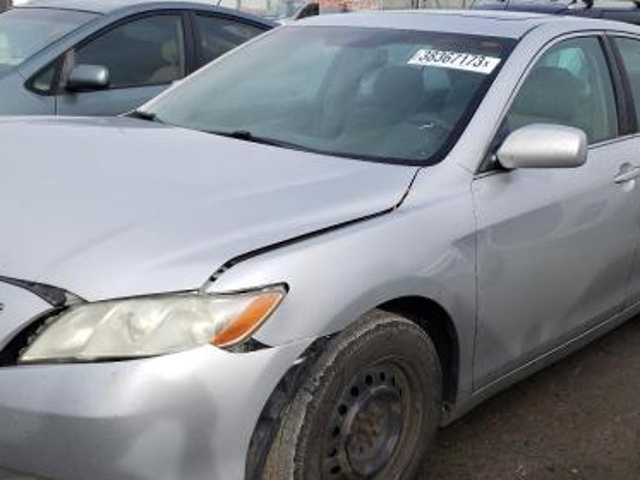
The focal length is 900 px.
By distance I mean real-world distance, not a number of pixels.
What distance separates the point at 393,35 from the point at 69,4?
3.55 m

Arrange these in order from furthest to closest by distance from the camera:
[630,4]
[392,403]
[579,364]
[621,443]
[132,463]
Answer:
[630,4] > [579,364] > [621,443] > [392,403] > [132,463]

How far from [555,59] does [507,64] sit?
0.36 m

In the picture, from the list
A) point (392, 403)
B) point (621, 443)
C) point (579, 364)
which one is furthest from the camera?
point (579, 364)

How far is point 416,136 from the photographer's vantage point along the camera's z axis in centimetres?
309

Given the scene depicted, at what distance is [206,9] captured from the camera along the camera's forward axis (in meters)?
6.50

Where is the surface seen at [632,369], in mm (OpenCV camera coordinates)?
(1518, 629, 4287)

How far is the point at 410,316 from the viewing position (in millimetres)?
2801

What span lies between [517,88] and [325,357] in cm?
138

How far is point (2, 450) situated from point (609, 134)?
2.68 metres

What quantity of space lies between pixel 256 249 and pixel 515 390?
2.03m

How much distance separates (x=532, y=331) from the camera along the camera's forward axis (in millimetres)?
3272

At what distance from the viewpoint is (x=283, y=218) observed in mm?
2458

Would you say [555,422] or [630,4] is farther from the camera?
[630,4]

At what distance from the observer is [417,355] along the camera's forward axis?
2737mm

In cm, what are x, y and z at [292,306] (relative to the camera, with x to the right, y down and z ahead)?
(-7, 17, 232)

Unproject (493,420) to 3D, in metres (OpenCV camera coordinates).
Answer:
(0.72, 0.75, 3.65)

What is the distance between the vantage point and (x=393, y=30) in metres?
3.69

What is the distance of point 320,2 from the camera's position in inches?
1140

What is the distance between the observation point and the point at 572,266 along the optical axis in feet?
11.1

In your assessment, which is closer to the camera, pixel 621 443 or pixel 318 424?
pixel 318 424

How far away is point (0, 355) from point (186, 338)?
464 mm

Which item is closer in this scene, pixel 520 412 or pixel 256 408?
pixel 256 408
